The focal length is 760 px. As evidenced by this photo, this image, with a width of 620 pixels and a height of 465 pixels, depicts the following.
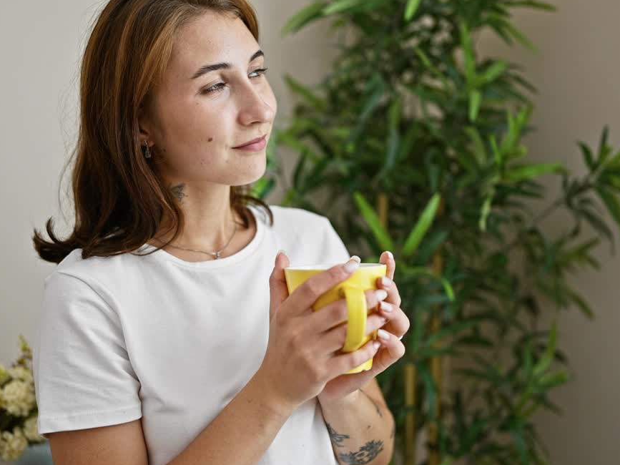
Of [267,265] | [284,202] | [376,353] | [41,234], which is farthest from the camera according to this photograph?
[284,202]

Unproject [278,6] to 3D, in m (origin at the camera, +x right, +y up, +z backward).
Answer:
(-0.09, 0.64, -2.14)

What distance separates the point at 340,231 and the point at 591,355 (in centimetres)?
74

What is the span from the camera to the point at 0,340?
1661mm

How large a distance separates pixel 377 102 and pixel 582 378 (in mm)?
923

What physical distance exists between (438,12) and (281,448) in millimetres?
1328

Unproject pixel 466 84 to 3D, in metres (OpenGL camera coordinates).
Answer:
(0.38, 0.36, -1.88)

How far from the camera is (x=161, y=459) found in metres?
0.92

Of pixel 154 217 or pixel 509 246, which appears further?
pixel 509 246

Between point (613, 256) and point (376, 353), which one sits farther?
point (613, 256)

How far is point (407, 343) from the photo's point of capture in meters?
1.90

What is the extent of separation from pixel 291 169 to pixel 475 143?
1.97 ft

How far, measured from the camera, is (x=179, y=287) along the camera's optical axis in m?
0.97

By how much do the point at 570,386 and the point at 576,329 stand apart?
0.16 m

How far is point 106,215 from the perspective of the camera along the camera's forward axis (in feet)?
3.29

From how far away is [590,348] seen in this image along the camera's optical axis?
6.65 ft

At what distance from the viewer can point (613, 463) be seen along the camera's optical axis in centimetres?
198

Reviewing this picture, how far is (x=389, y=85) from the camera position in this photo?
198cm

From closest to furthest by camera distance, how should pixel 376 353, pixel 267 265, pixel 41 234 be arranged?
pixel 376 353 < pixel 267 265 < pixel 41 234

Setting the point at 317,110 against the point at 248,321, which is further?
the point at 317,110

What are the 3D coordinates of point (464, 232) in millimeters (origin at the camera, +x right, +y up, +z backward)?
(410, -1, -2029)

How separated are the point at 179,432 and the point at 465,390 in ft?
5.35

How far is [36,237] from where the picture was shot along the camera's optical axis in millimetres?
1039
